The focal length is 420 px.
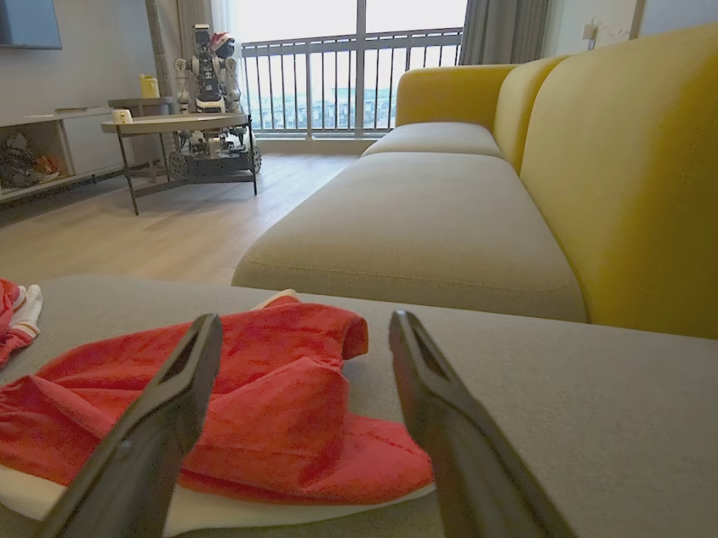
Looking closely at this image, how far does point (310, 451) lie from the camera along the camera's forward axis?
0.222 metres

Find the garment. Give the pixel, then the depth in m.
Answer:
(281,390), 0.230 m

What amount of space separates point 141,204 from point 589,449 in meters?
2.238

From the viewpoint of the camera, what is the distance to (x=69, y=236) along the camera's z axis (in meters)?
1.646

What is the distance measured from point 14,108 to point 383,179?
218.7 centimetres

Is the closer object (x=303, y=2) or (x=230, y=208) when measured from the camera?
(x=230, y=208)

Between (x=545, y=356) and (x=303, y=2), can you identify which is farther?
(x=303, y=2)

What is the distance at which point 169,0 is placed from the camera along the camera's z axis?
282.8 cm

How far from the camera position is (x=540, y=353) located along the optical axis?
39.2cm

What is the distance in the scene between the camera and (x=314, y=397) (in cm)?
22.9

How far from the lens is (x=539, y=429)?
11.91 inches

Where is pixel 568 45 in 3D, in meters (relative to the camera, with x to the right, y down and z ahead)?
(1.025, -1.101, 2.164)

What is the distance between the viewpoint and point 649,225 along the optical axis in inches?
20.85

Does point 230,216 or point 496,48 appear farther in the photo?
point 496,48

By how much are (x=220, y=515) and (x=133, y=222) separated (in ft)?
6.227

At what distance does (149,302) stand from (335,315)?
0.850 ft

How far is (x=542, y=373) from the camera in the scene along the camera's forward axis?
0.362m

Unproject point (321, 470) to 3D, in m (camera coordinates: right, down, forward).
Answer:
(-0.020, 0.105, 0.224)
